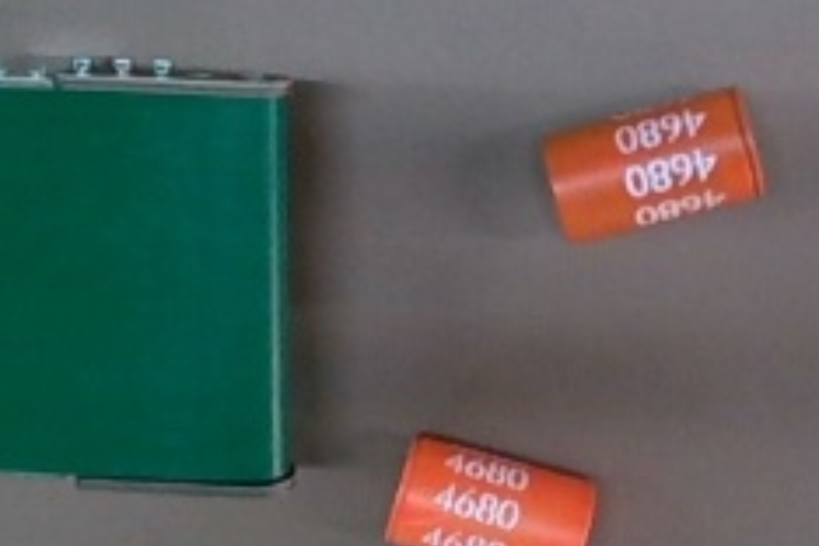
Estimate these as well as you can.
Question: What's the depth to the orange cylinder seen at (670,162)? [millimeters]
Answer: 518

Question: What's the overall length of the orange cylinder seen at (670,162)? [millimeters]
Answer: 79

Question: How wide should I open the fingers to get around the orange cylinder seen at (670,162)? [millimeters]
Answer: 43

